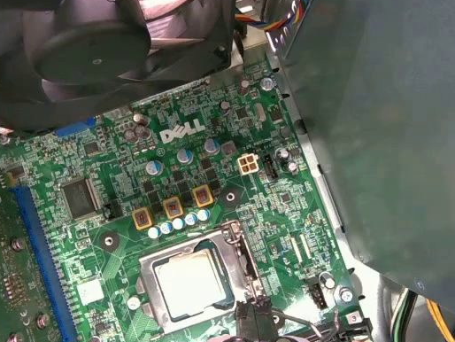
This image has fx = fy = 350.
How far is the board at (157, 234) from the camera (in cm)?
20.7
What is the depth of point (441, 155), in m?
0.098
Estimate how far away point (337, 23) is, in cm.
13.0
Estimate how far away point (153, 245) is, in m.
0.205
